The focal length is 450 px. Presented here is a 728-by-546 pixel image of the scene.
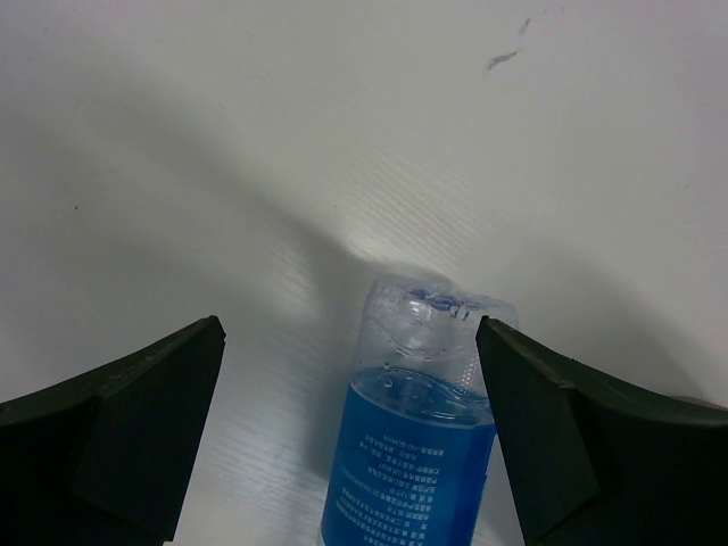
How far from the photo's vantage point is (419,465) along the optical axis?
167mm

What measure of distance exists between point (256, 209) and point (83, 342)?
0.289 ft

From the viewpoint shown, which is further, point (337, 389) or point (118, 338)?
point (337, 389)

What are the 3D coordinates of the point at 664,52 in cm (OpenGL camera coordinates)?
(16.0, 11.9, -23.8)

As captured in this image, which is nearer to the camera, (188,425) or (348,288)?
(188,425)

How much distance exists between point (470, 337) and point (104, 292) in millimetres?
149

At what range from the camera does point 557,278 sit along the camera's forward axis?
9.20 inches

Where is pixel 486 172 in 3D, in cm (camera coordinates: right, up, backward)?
(5.8, 4.9, -21.7)

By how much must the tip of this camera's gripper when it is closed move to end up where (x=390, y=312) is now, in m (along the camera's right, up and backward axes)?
(0.016, 0.002, -0.041)

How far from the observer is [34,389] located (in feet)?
0.577

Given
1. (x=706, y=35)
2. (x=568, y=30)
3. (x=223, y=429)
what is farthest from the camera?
(x=706, y=35)

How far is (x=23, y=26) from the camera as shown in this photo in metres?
0.163

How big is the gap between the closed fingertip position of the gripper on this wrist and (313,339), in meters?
0.058

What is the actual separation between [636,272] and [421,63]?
16.3 centimetres

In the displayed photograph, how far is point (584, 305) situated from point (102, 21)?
0.256 metres

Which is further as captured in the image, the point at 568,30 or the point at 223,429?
the point at 568,30

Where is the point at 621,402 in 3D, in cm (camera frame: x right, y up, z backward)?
(4.4, -2.2, -7.7)

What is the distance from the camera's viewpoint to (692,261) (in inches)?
10.06

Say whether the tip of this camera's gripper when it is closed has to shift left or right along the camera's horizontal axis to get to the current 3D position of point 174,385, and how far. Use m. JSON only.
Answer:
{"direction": "left", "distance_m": 0.043}

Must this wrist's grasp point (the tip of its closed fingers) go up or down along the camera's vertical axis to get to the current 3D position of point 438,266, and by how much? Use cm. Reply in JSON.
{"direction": "up", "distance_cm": 2.2}

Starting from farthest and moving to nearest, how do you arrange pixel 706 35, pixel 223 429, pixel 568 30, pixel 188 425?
pixel 706 35 → pixel 568 30 → pixel 223 429 → pixel 188 425

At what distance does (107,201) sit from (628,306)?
0.864 ft

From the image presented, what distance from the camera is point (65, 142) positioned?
0.559 ft

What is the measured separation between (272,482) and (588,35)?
0.269 metres

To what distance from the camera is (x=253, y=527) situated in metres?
0.204

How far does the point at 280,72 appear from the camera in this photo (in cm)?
18.8

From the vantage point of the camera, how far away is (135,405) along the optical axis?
95mm
